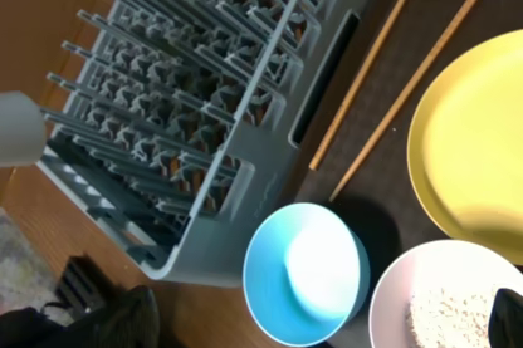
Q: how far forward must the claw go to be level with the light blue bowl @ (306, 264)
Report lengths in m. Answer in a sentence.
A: The along-axis distance from the fingertips to the light blue bowl @ (306, 264) works out to 0.253 meters.
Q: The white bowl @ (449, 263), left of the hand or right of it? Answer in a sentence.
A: Relative to my fingers, the white bowl @ (449, 263) is on my right.
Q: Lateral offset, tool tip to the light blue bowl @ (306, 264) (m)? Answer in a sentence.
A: The lateral move that lines the hand up with the light blue bowl @ (306, 264) is 0.014 meters to the left.
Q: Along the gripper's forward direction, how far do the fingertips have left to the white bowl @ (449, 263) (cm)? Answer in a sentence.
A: The along-axis distance from the fingertips to the white bowl @ (449, 263) works out to 17.3 centimeters.
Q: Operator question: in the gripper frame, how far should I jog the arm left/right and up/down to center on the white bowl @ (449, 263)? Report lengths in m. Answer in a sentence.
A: Aligning the claw with the white bowl @ (449, 263) in gripper coordinates takes 0.095 meters to the right and 0.112 meters down.
